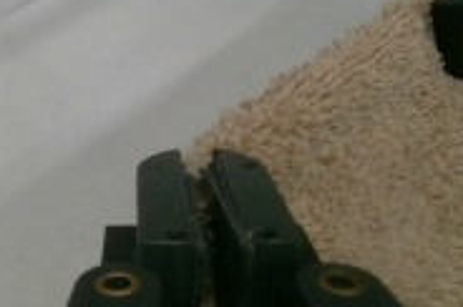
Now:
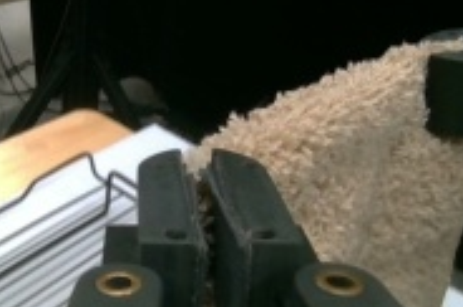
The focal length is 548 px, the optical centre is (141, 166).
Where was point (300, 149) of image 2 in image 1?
moved
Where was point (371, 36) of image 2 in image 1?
out of view
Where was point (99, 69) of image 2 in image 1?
out of view
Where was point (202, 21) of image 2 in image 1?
out of view
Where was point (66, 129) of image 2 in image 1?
out of view
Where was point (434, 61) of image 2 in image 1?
moved
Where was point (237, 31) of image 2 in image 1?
out of view
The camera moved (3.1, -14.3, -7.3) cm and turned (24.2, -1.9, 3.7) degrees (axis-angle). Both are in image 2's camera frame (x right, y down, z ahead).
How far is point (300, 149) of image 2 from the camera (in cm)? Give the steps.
In image 1: it moved, so can't triangulate
Estimated depth ≈ 12.8 cm
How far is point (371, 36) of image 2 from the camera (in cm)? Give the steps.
In image 1: out of view, so can't triangulate
Estimated depth ≈ 115.9 cm
